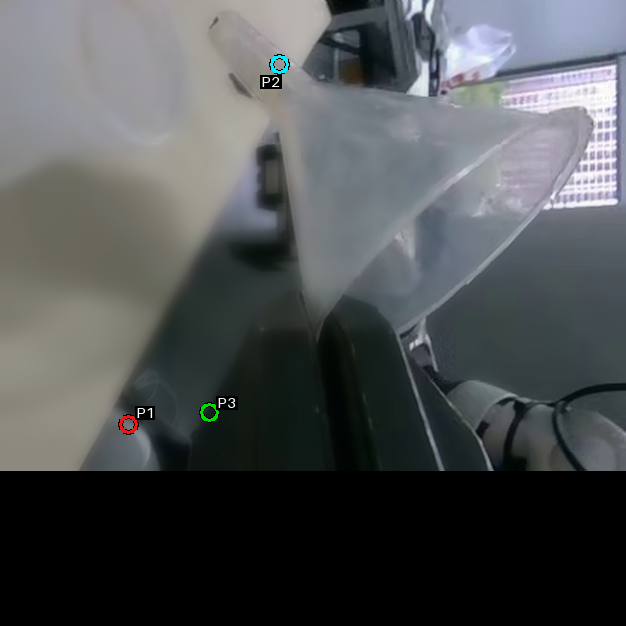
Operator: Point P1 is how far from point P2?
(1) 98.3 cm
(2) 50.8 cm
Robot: (2) 50.8 cm
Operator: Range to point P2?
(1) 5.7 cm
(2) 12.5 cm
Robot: (2) 12.5 cm
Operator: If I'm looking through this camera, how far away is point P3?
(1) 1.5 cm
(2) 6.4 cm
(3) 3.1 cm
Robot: (2) 6.4 cm
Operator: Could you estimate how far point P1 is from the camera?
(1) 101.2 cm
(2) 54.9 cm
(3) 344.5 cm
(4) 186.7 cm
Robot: (2) 54.9 cm
